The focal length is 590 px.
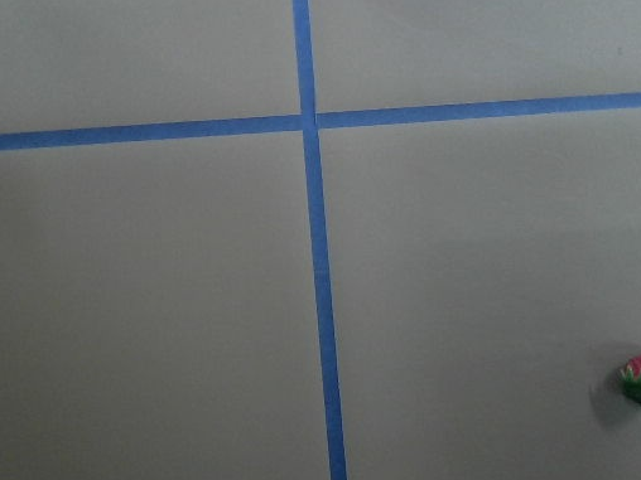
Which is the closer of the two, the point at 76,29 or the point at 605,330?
the point at 76,29

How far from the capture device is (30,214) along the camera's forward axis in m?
0.348

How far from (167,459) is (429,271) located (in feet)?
0.639

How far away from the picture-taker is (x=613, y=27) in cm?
37.5

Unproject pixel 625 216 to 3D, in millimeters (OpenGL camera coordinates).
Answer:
(196, 15, -375)

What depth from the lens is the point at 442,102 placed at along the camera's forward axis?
36.6 cm

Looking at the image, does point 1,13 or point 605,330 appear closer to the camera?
point 1,13

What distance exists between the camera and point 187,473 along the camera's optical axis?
35.5cm

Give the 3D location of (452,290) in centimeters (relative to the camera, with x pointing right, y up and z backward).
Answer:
(8.2, -3.1, -36.7)

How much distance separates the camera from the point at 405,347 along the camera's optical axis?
0.365 metres

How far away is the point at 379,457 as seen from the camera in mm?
364

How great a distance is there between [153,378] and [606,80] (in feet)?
1.116

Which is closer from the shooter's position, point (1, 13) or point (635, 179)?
point (1, 13)

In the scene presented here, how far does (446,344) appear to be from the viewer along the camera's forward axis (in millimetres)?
367

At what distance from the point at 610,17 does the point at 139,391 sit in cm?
37.8

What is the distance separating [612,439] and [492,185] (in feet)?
0.586

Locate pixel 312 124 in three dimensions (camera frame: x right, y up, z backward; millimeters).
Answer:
(-5, 72, -360)

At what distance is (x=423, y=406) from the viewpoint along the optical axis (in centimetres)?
36.6

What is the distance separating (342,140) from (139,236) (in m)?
0.136

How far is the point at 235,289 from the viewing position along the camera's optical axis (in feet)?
1.171

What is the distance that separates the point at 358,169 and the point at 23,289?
21.2 centimetres
